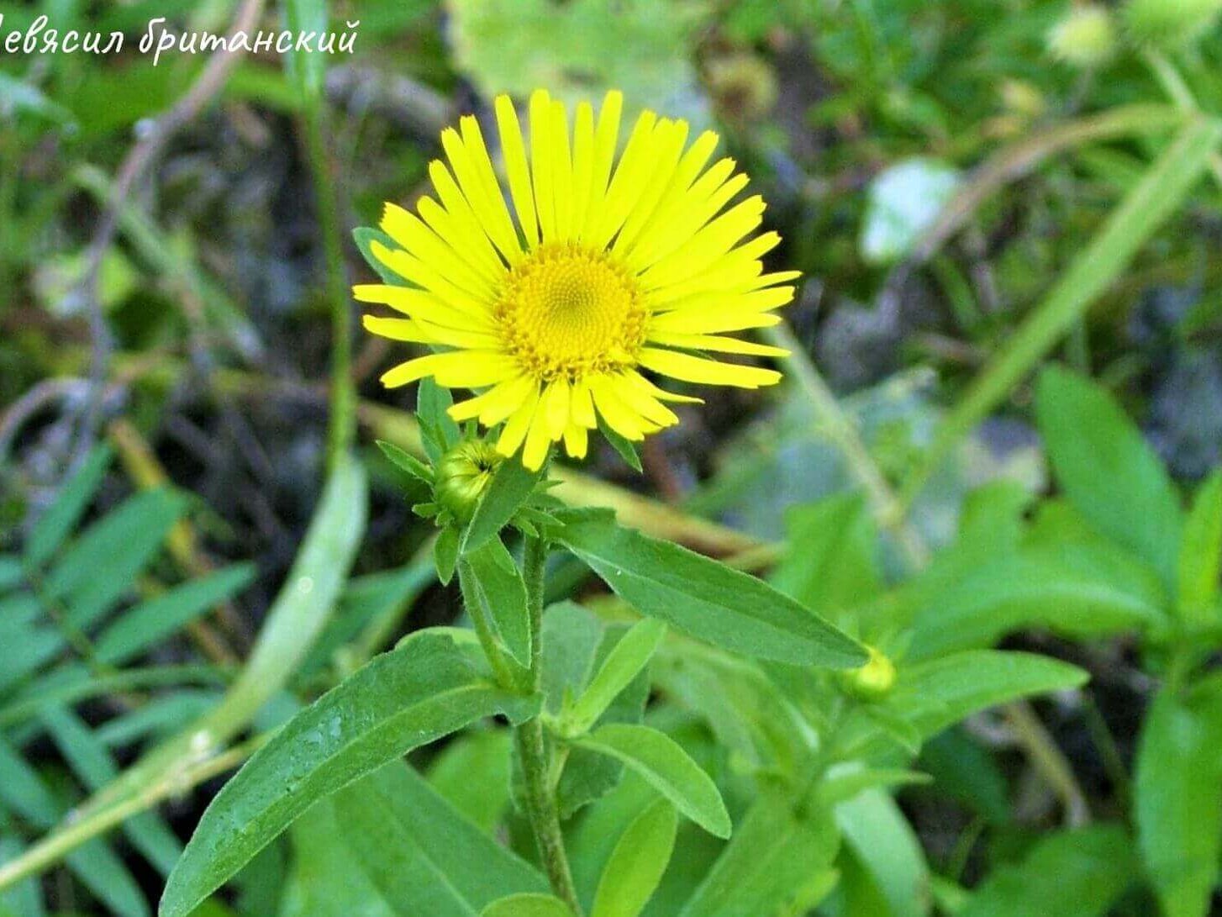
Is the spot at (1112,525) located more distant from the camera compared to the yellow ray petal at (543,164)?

yes

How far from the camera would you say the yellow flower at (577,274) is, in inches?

about 5.5 inches

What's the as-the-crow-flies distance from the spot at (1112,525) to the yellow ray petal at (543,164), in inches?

about 3.5 inches

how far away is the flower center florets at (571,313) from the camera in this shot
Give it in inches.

about 5.4 inches

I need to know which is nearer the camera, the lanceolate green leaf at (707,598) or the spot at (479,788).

the lanceolate green leaf at (707,598)

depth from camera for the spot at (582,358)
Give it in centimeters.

about 13.4 centimeters

